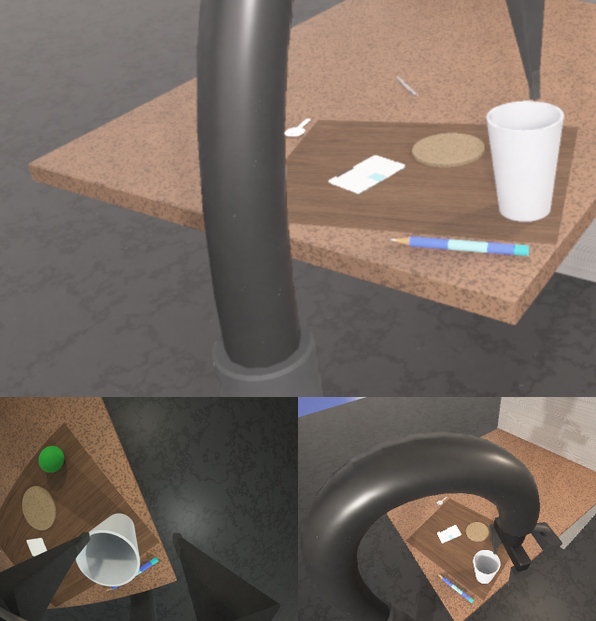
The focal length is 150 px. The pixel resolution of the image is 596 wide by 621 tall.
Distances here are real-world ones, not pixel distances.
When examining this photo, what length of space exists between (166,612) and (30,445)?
1.437 meters

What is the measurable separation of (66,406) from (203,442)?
82.9cm

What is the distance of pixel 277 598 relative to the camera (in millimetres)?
1267

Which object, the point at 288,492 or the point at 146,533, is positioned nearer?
the point at 146,533

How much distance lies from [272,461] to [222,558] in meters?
0.852

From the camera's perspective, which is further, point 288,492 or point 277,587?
point 277,587

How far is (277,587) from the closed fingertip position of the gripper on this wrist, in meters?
2.073

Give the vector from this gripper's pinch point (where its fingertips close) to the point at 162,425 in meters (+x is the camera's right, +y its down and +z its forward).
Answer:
(0.100, -0.516, 0.665)

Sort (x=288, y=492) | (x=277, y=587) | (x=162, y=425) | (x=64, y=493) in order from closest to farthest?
(x=64, y=493) → (x=162, y=425) → (x=288, y=492) → (x=277, y=587)

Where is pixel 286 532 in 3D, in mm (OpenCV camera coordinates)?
(1281, 220, 1031)

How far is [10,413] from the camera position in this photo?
0.201 metres

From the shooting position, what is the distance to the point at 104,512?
10.34 inches

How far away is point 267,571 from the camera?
3.679ft

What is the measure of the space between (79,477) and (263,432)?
1.248m

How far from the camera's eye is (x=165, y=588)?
1077mm

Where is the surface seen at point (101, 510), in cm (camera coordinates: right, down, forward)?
(-8.3, 0.3, 26.2)

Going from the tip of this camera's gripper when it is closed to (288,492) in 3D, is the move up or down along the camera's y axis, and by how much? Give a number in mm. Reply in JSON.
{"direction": "up", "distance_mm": 171}

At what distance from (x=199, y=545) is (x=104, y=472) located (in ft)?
3.006

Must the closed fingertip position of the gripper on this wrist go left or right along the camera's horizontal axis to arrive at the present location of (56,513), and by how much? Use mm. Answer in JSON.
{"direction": "left", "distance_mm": 159}

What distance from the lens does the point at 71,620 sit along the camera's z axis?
116.9cm

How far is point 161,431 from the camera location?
32.47 inches

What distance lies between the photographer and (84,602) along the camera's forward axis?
0.313m

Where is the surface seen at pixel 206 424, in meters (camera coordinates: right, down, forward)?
(0.355, -0.526, 0.818)

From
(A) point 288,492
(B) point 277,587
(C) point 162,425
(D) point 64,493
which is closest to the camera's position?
(D) point 64,493

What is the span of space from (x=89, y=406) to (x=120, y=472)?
0.138 m

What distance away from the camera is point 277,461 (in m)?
0.880

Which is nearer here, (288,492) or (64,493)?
(64,493)
